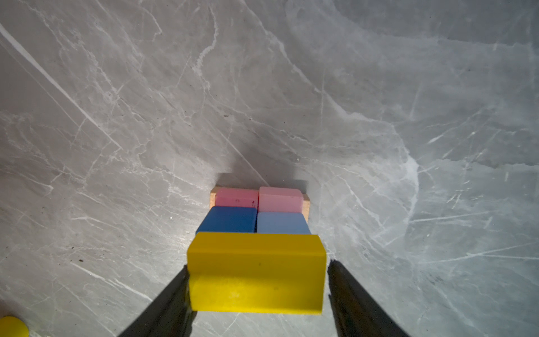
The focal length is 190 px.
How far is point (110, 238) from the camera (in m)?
0.165
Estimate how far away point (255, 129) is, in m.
0.145
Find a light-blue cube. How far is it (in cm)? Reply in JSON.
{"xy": [281, 222], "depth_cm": 11.2}
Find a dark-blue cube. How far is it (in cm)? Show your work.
Location: (227, 218)
Opposite edges: (203, 220), (256, 218)
Size in the image = sqrt((256 - 203)^2 + (220 - 218)^2) = 53 px
Actual size: about 3.0 cm
Depth = focal length * actual size / size in the image = 190 * 3.0 / 53 = 10.8 cm
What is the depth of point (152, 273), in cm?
17.1
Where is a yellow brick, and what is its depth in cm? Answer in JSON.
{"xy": [256, 271], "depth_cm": 8.3}
